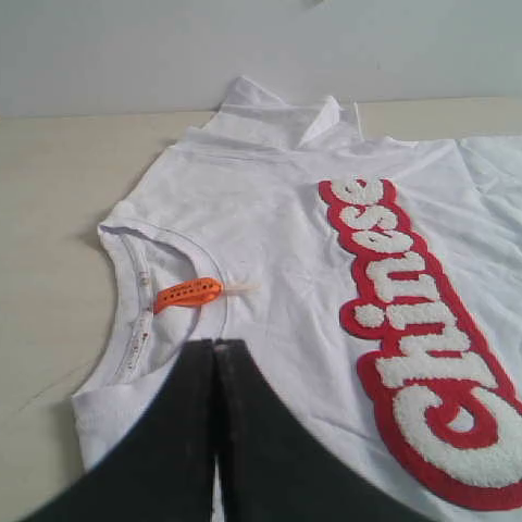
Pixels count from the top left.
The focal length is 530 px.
Would moving the red logo a bit to the right, as the camera sees it, bring it sideways closer to the orange neck tag at 191,294?
(A) yes (B) no
(B) no
Would pulling the red logo toward the orange neck tag at 191,294 mean dragging it to the left in the image?
(A) no (B) yes
(B) yes
